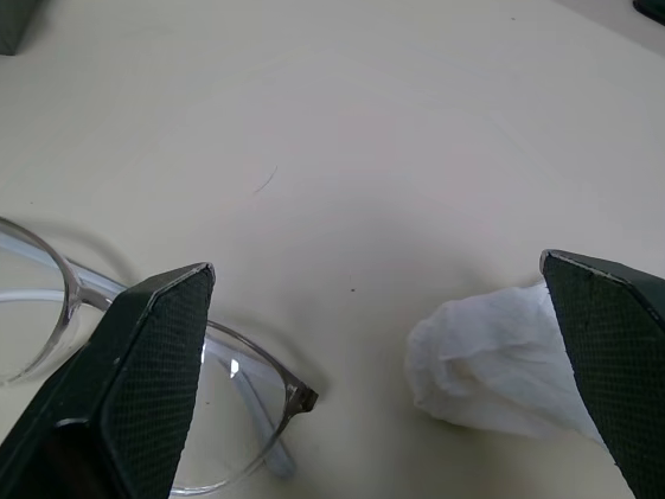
In this picture, how far from the camera is the surface at (507,400)? Answer in cm.
Looks like 14.4 centimetres.
The surface at (430,331) — depth? Answer in cm.
I'd say 15.1 centimetres.
What's the distance from my viewpoint to the surface at (428,340)? Answer in cm.
Close to 15.0 centimetres.
I need to know if the surface at (52,379) is closer than 9 centimetres to the camera. Write 1 for yes and 0 for no.
1
